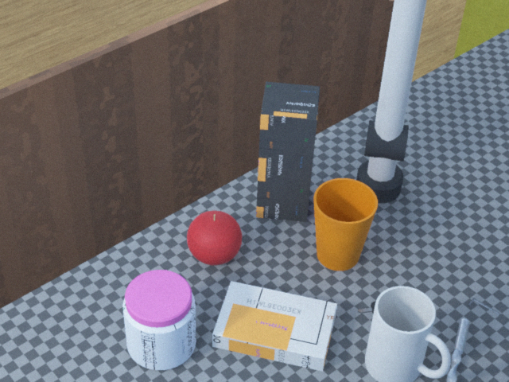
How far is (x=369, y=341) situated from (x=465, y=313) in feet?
0.560

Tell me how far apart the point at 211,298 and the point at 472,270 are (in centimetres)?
36.7

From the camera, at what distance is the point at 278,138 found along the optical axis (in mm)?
1257

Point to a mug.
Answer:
(399, 347)

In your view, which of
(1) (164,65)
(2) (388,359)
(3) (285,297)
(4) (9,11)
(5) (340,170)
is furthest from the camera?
(4) (9,11)

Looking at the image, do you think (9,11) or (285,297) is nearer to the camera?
(285,297)

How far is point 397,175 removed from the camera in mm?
1391

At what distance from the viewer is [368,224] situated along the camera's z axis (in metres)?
1.237

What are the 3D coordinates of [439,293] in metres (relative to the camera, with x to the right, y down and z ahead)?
(0.253, 0.140, 1.277)

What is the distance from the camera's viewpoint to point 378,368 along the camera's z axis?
3.794ft

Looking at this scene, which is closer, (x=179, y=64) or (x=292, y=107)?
(x=292, y=107)

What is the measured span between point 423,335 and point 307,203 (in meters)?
0.305

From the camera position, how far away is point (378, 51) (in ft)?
6.505

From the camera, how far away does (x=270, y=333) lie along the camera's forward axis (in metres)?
1.185

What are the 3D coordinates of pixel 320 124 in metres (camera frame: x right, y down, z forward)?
(0.142, -0.142, 1.998)

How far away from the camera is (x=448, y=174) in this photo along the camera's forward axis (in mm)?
1447

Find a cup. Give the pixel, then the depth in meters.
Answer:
[339,235], 1.237 meters

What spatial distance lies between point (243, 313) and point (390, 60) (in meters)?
0.385

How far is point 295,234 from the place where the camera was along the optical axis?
1.347m
